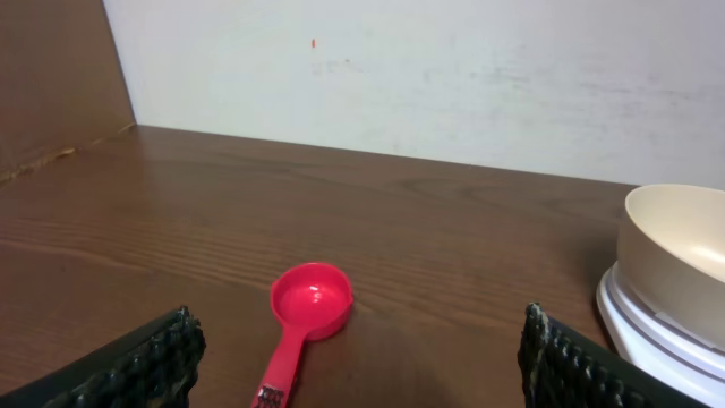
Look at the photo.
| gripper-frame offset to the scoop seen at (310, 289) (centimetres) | left by 4.7, down by 13.5 and forward by 18.3 |
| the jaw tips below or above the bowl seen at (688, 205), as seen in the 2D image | below |
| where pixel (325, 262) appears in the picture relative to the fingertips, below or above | above |
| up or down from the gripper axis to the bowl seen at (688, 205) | down |
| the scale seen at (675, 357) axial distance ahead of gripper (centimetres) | 11.4 |
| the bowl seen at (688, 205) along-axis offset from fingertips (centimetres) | 23.1 |
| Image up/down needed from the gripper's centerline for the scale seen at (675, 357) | down |
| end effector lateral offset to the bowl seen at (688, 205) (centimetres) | right by 29.8 |
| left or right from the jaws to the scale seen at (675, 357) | right |
